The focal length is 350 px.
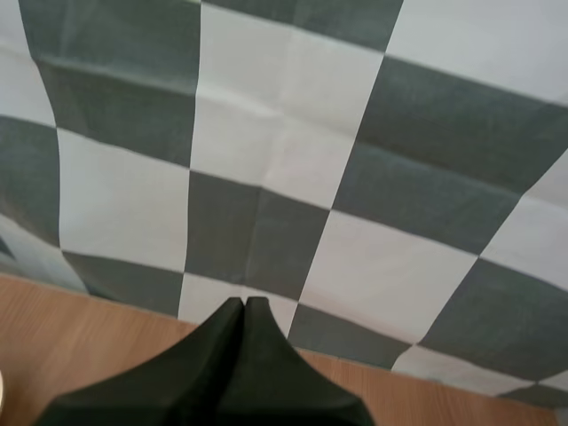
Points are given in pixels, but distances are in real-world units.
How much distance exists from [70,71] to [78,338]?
1.058 ft

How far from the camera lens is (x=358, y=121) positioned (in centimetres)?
30.2

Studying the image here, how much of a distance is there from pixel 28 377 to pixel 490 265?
0.527m

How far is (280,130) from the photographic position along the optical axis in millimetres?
326

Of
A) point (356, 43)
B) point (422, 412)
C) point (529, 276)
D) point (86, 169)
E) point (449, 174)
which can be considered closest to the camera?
point (356, 43)

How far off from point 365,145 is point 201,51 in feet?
0.546

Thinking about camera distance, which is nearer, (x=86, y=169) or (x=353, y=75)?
(x=353, y=75)

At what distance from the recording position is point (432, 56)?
0.257 meters

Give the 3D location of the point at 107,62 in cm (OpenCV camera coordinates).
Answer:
(-16.5, -14.3, 31.5)

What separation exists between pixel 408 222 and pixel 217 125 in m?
0.211

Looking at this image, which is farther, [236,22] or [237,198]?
[237,198]

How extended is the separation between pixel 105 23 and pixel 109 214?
0.211 m

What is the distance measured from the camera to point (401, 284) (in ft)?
1.274

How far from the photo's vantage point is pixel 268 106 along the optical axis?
315 mm

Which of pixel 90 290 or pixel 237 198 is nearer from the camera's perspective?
pixel 237 198

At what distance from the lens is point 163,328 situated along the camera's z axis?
18.47 inches

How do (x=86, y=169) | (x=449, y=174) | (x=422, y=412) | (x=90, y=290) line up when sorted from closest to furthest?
1. (x=449, y=174)
2. (x=86, y=169)
3. (x=422, y=412)
4. (x=90, y=290)

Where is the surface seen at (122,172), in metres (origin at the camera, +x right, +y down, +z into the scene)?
(-0.182, -0.049, 0.382)

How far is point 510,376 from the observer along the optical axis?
1.422 ft

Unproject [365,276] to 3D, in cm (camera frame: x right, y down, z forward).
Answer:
(9.1, 6.9, 39.6)

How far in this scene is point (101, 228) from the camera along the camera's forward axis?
42.7 centimetres

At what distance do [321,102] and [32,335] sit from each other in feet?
1.476

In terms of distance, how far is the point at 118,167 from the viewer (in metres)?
0.379
